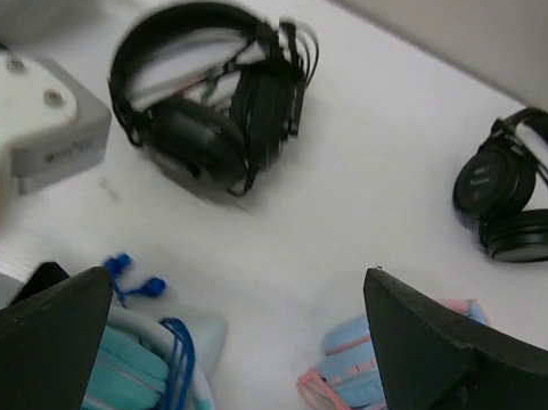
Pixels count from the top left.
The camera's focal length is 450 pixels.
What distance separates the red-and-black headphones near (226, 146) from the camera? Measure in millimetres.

Around 335 millimetres

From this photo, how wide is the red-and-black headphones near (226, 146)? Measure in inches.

Around 6.6 inches

